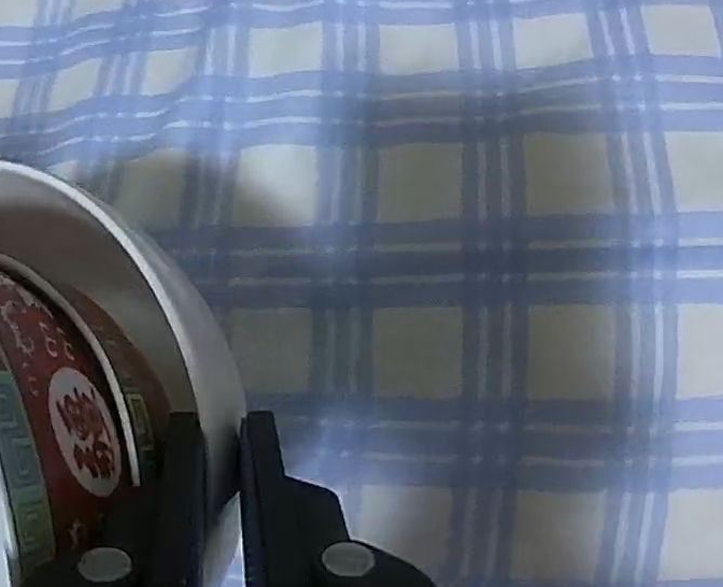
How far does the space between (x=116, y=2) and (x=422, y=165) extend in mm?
159

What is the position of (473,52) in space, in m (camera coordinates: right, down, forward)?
(0.044, -0.086, 0.228)

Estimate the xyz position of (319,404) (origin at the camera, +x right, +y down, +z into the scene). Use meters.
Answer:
(-0.013, 0.036, 0.215)

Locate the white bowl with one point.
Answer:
(101, 239)

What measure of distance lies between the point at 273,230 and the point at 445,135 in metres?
0.068

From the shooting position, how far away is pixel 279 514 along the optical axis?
9.2 cm

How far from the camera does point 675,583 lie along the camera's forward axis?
7.16 inches

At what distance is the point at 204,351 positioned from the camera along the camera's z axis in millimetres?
123

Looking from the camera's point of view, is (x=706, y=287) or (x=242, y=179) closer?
(x=706, y=287)

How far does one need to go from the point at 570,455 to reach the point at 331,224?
10.9cm

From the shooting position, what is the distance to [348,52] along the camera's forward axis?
0.767 feet

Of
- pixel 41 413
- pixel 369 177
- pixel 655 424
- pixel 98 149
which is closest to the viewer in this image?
pixel 41 413

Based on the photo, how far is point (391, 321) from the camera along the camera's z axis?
0.216 metres

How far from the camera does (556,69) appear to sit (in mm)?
218

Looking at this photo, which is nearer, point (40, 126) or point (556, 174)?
point (556, 174)

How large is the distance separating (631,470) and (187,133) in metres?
0.195

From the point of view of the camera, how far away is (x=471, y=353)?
0.209 m

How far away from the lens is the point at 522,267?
21.0 cm
